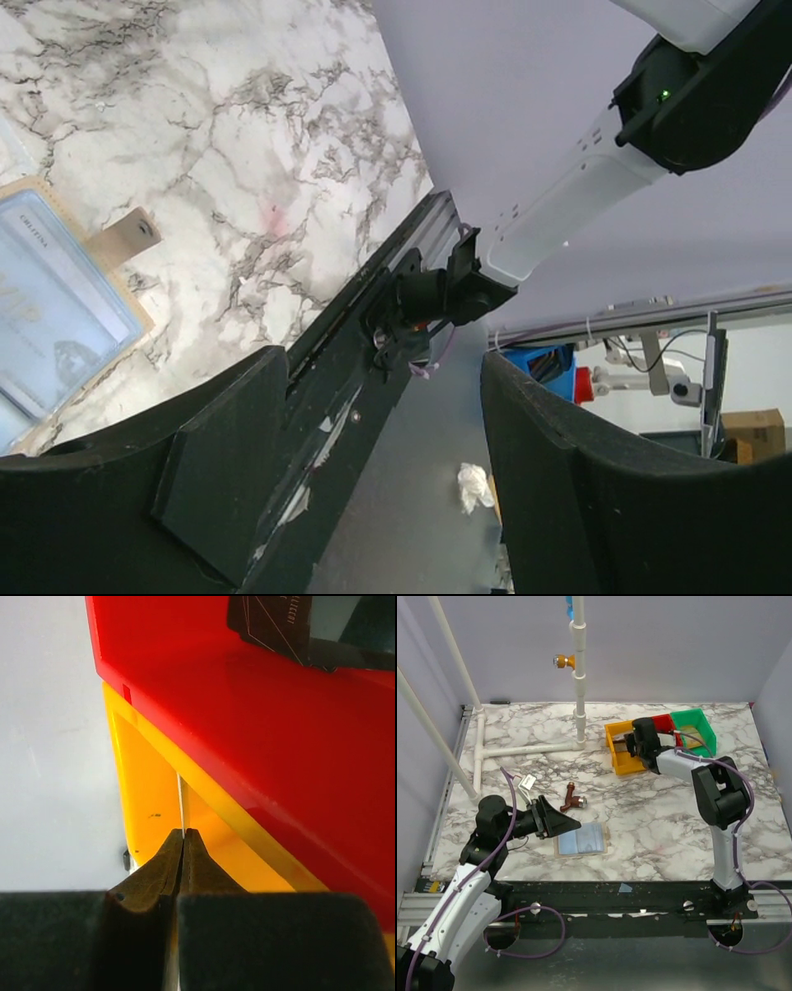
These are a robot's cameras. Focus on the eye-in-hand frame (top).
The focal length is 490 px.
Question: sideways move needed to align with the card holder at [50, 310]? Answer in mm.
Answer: Left: 172 millimetres.

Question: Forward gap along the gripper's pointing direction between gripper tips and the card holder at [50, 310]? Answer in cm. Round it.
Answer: Approximately 7 centimetres.

